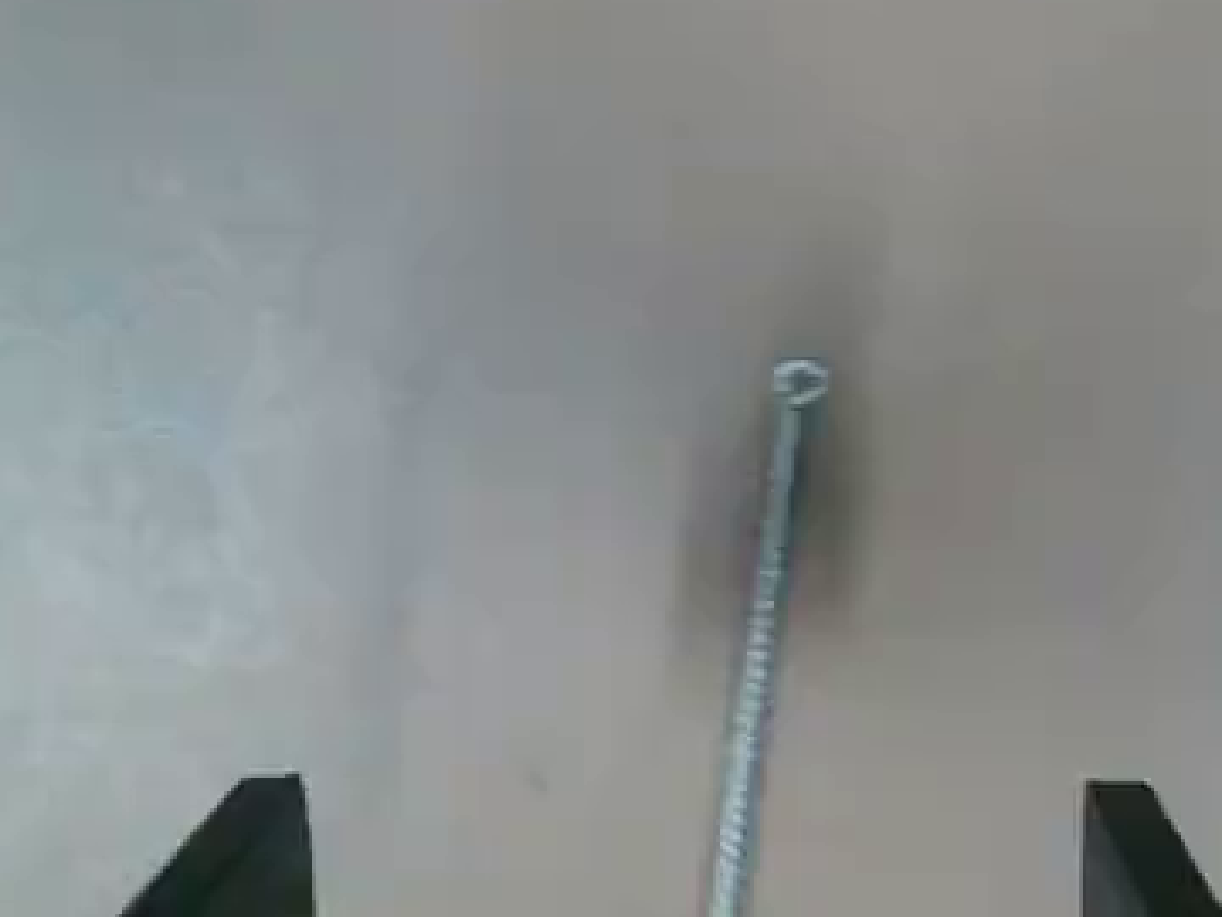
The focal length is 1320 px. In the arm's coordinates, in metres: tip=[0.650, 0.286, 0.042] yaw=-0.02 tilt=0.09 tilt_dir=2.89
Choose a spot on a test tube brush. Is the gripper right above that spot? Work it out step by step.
Test tube brush: pixel (748, 674)
Spot straight below the gripper: (744, 681)
Error right in the image ~ 0.000 m
Error up in the image ~ 0.001 m
Image right, in the arm's axes = (cos(yaw), sin(yaw)) = (cos(-0.02), sin(-0.02)) = (1.000, -0.020)
Image up, in the arm's axes = (-sin(yaw), cos(yaw)) = (0.020, 1.000)
Move = error right * image right + error up * image up = 0.000 * (1.000, -0.020) + 0.001 * (0.020, 1.000) = (0.000, 0.001) m
New position = tip + move = (0.650, 0.286) + (0.000, 0.001) = (0.650, 0.287) m
Length of the move = sqrt(0.000**2 + 0.001**2) = 0.001 m
Lined up (within 0.02 m)? 0.001 < 0.02, so yes
